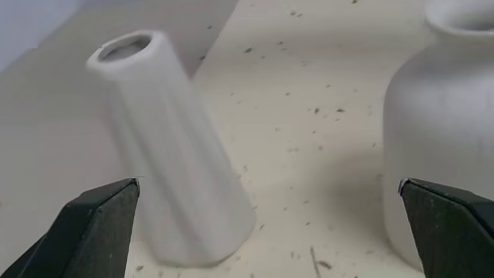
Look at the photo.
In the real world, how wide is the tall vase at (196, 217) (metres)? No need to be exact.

Around 0.05 metres, I'd say.

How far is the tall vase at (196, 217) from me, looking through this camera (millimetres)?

Its depth is about 215 millimetres.

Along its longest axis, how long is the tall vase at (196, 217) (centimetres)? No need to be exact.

close to 13 centimetres

